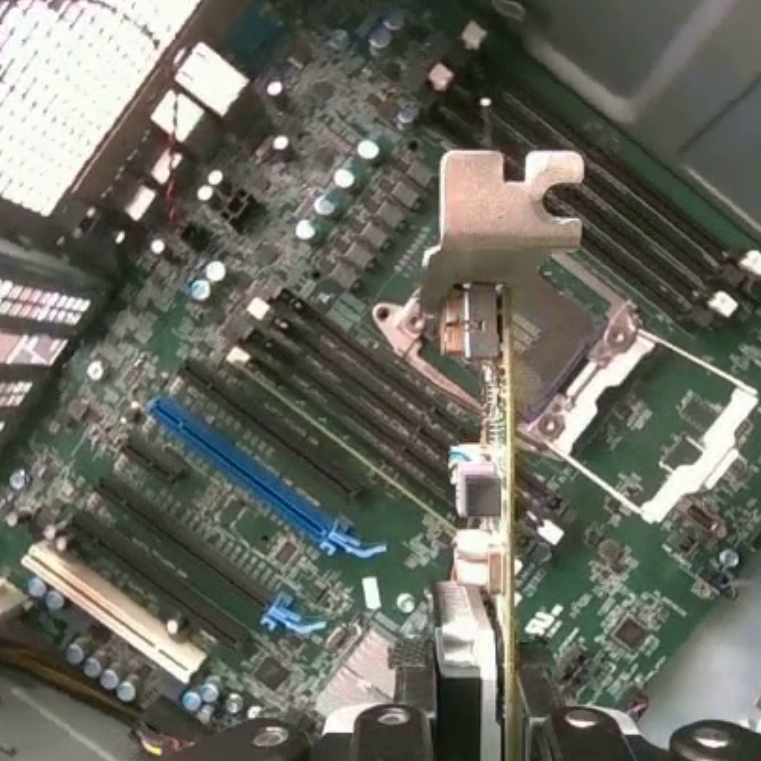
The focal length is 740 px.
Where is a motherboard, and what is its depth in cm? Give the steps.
Pixel: (225, 505)
Endpoints: (141, 234), (674, 651)
Size in pixels = √((674 - 141)² + (651 - 234)²) = 677 px
Real size ≈ 28.8 cm
Depth = focal length · real size / size in pixels = 740 · 28.8 / 677 = 31.5 cm
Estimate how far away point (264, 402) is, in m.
0.313
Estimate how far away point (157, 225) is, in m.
0.303
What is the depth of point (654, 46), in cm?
24.5
